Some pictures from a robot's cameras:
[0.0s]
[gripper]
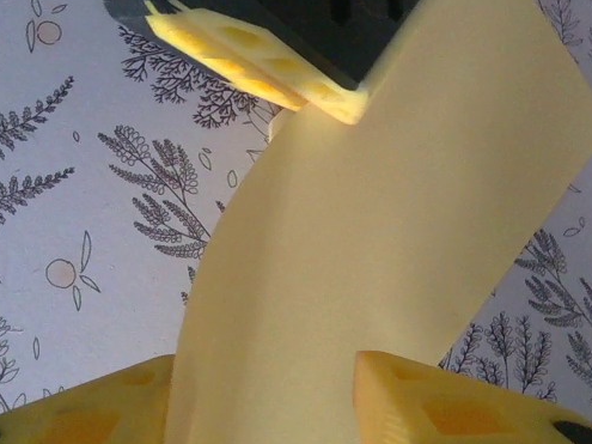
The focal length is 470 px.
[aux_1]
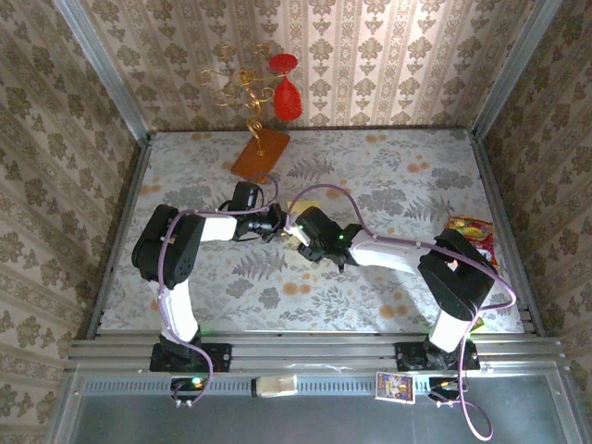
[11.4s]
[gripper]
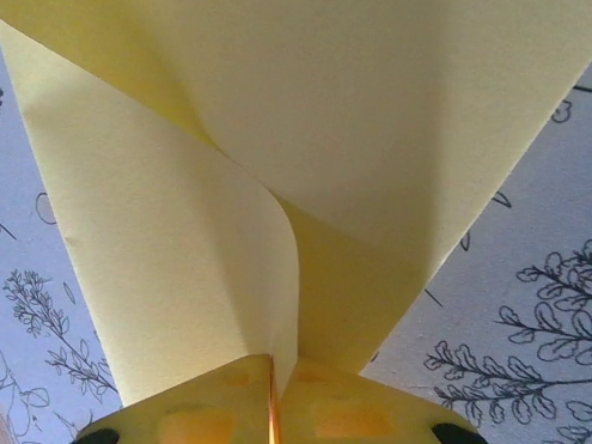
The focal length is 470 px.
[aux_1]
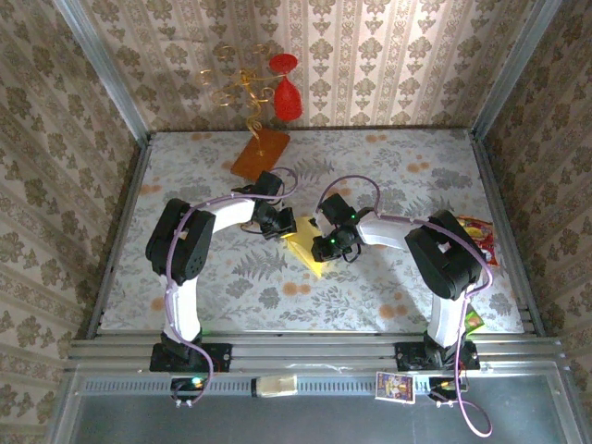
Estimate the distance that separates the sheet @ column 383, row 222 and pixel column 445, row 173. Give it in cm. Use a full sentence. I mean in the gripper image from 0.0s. Measured in 3D, the distance from the sheet @ column 383, row 222 to pixel column 445, row 173 is 3.0 cm.
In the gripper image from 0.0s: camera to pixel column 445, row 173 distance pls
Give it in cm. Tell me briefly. The depth at pixel column 445, row 173 is 16.2 cm.
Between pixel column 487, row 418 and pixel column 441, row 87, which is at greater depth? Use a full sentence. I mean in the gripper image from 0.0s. Of pixel column 487, row 418 and pixel column 441, row 87, the one sitting further away is pixel column 441, row 87.
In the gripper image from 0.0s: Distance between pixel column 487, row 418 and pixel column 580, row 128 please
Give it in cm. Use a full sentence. The distance of pixel column 487, row 418 from pixel column 580, row 128 is about 15.8 cm.
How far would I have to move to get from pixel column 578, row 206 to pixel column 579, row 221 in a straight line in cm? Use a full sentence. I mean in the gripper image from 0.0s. A string stretched from pixel column 578, row 206 to pixel column 579, row 221 would measure 0.6 cm.
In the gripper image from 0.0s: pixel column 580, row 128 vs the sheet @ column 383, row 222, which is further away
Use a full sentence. Checking pixel column 580, row 128 against the sheet @ column 383, row 222, the farther from the camera turns out to be pixel column 580, row 128.
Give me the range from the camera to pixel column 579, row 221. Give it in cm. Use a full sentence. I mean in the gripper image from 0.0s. Seen from the camera, pixel column 579, row 221 lies at a depth of 19.0 cm.
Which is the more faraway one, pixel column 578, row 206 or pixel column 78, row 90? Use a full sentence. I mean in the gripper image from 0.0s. Between pixel column 578, row 206 and pixel column 78, row 90, the more distant from the lens is pixel column 578, row 206.
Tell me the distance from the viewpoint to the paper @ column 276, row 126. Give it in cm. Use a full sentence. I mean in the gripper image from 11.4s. The paper @ column 276, row 126 has a depth from the camera of 8.2 cm.
